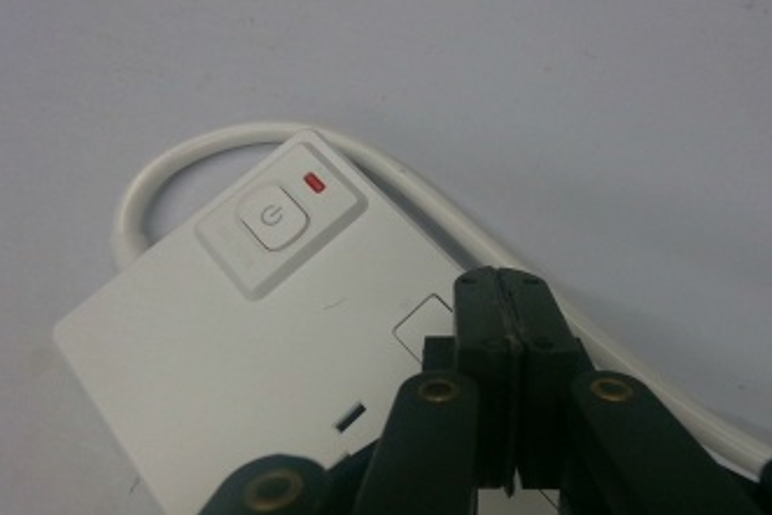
Give me the range from the camera to the power button at 271,215. I need it in millimetres. Roughly is fine. Return JSON. -> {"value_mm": 130}
Do you know how wide the power button at 271,215 is? I need it in millimetres. Roughly is fine. Return JSON. -> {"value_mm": 13}
